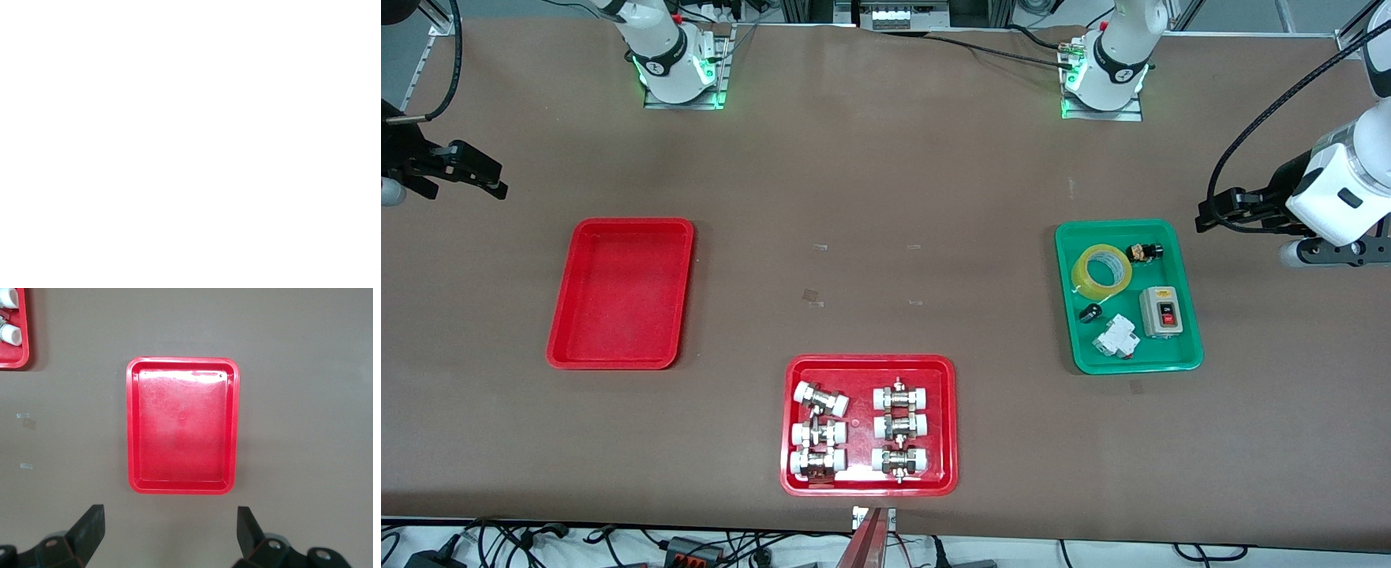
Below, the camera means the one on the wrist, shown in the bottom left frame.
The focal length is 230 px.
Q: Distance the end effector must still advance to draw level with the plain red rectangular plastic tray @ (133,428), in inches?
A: roughly 15.2 in
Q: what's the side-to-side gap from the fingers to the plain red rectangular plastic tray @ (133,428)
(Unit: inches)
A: 4.6 in left
